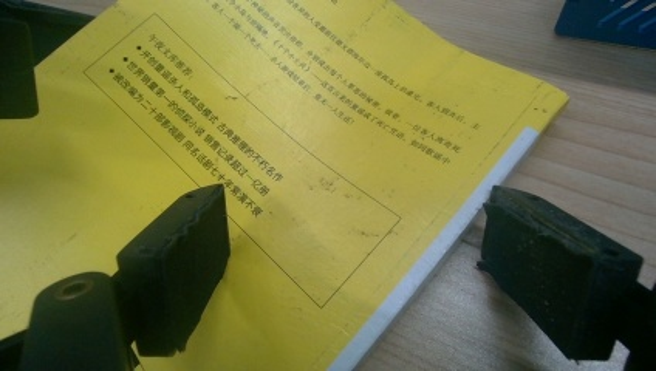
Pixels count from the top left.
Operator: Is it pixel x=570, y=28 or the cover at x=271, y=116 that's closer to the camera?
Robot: the cover at x=271, y=116
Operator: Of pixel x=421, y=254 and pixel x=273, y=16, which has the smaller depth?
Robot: pixel x=421, y=254
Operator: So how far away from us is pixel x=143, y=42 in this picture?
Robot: 12.1cm
